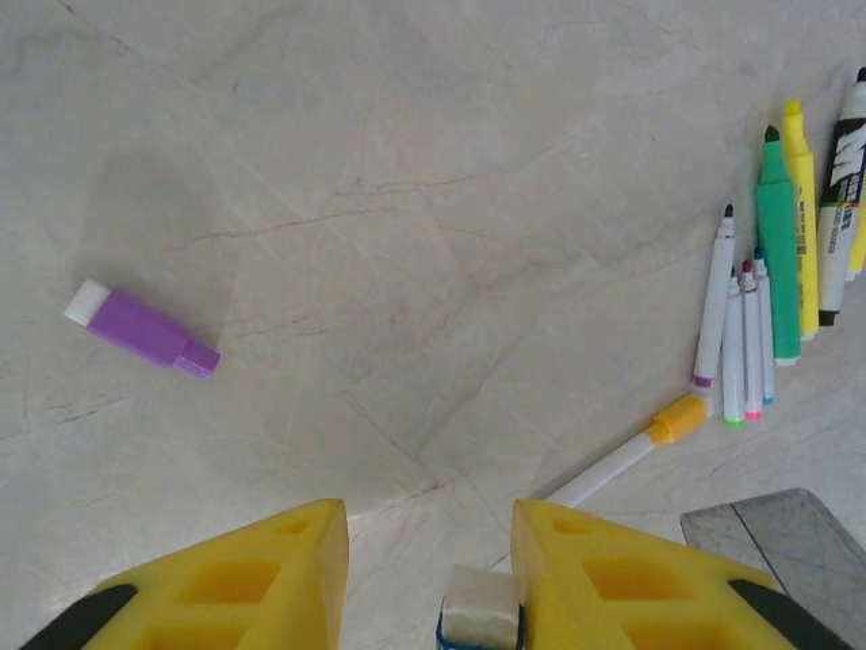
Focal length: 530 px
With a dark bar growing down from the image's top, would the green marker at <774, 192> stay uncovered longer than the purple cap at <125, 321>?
no
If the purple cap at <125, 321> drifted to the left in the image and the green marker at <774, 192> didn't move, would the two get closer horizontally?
no
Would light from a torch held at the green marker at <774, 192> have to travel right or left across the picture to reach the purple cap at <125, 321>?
left
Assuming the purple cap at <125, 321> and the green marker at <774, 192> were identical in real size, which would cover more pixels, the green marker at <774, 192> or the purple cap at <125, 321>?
the purple cap
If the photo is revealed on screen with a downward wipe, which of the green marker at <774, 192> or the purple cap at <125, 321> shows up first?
the green marker
